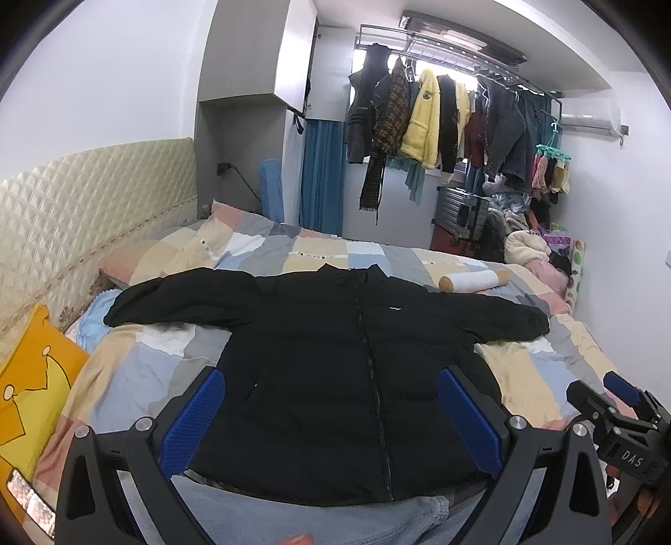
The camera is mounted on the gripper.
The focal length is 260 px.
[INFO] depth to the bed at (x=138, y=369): 43.5 centimetres
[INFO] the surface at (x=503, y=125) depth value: 122.3 centimetres
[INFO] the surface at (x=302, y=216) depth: 246.9 centimetres
